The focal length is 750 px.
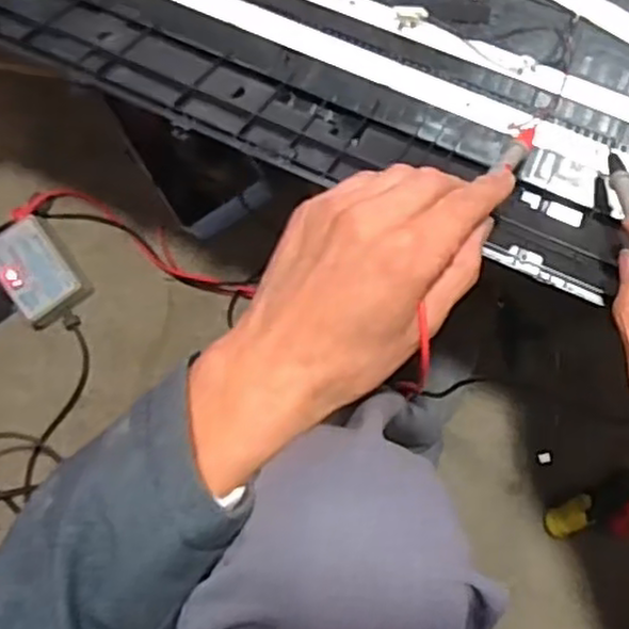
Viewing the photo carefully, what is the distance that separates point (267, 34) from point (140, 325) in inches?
15.23

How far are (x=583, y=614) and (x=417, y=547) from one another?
1.625ft

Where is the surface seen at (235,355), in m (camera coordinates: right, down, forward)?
(-0.033, 0.015, 0.355)

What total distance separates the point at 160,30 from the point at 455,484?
0.485 m

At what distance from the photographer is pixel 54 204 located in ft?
2.687

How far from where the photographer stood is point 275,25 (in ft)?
1.591

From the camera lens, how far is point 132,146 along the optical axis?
0.796 meters

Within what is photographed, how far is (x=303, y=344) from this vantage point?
1.117ft

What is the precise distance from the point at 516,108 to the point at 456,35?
0.064 meters

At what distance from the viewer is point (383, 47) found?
47.0 cm

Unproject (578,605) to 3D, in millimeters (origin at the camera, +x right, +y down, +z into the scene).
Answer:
(243, 256, 706)

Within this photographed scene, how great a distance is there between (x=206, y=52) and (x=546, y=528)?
513 millimetres

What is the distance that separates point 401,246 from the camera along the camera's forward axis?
32.0cm

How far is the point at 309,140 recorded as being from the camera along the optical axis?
0.452 meters

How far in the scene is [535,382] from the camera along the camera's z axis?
2.433 feet

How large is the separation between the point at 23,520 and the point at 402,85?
303 mm

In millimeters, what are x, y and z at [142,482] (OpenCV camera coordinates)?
(-63, 61, 324)

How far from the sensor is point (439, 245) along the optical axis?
1.068ft
